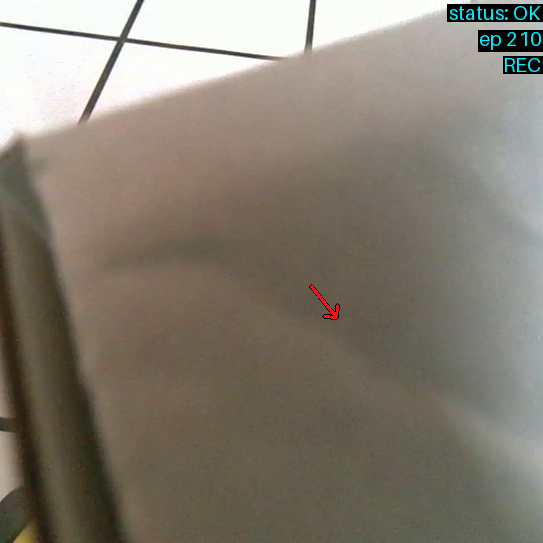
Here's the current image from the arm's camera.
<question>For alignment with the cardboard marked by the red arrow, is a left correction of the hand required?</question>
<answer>no</answer>
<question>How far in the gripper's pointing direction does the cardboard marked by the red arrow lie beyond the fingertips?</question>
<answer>6.6 centimetres</answer>
